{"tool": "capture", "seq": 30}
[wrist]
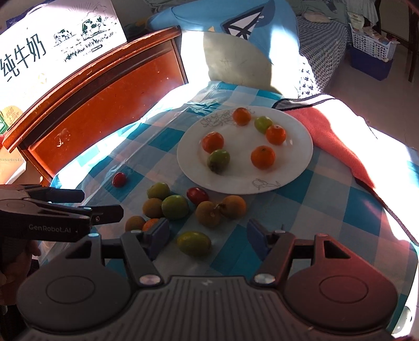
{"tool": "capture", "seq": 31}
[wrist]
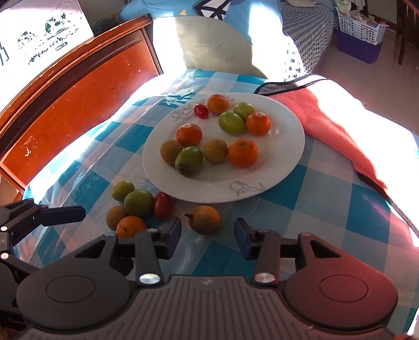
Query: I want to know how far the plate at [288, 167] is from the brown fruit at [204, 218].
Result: 9.6 centimetres
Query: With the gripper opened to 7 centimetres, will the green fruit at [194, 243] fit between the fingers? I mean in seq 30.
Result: yes
